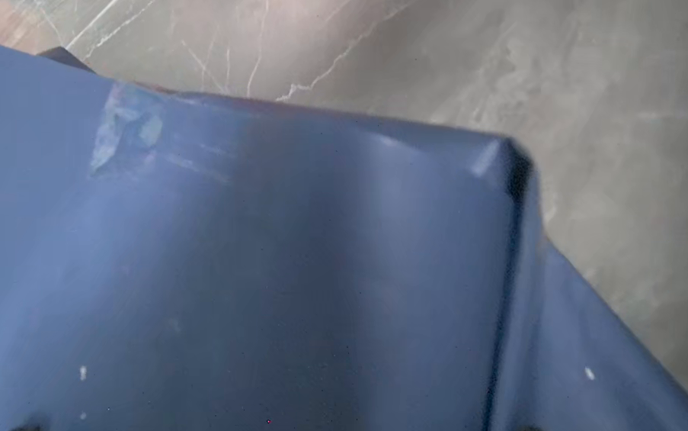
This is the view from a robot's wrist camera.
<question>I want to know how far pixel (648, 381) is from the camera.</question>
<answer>11.7 cm</answer>
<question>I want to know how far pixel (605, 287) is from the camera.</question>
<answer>13.0 cm</answer>
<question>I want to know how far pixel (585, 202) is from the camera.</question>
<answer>13.5 cm</answer>
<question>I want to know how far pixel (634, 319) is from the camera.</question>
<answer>12.6 cm</answer>
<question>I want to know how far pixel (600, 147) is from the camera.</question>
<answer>13.5 cm</answer>
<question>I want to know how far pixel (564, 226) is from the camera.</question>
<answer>13.6 cm</answer>
